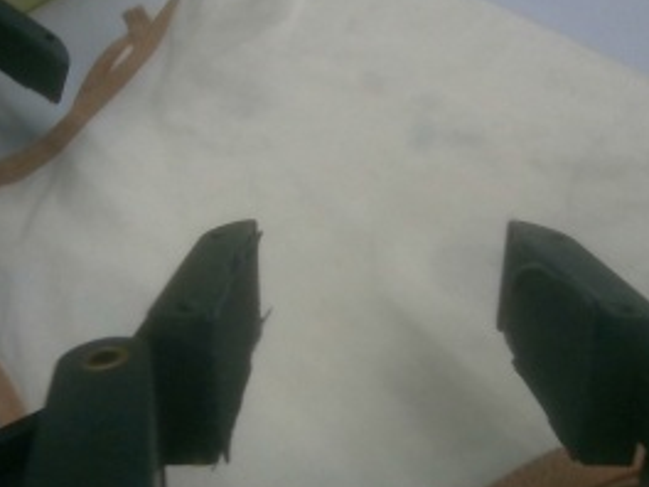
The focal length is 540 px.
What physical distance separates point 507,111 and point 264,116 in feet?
0.299

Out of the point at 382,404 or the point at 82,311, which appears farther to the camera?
the point at 82,311

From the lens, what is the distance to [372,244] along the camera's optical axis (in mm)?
168

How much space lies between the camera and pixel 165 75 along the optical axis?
0.233m

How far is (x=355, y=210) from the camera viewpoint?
17.6cm

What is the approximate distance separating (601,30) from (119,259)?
0.197m

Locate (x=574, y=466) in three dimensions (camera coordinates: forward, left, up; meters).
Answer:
(0.120, -0.056, -0.050)

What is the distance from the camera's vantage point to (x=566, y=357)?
0.079 m

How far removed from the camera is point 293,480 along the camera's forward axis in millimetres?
136

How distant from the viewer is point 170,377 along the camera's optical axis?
7.2 cm

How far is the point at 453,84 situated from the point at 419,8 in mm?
50

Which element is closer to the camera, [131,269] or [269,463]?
[269,463]

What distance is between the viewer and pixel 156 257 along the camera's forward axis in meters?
0.182

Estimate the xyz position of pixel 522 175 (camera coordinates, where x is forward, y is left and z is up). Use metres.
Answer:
(0.170, -0.064, 0.022)

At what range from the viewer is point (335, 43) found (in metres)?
0.223

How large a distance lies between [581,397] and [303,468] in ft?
0.272

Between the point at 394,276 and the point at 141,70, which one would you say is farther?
the point at 141,70

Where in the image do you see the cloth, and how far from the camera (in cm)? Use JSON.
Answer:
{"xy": [428, 138], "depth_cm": 18.6}
